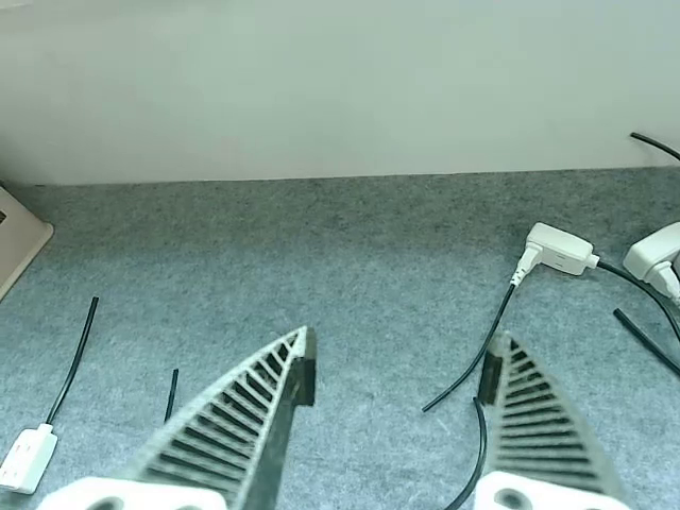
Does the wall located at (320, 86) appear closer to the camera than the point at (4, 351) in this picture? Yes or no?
yes
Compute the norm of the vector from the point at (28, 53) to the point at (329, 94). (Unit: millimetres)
around 304 mm
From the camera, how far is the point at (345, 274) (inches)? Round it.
around 18 in
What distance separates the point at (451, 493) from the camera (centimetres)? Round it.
around 33 cm
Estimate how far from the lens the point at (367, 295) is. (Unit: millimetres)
around 438 mm
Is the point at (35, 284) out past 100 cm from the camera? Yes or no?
no
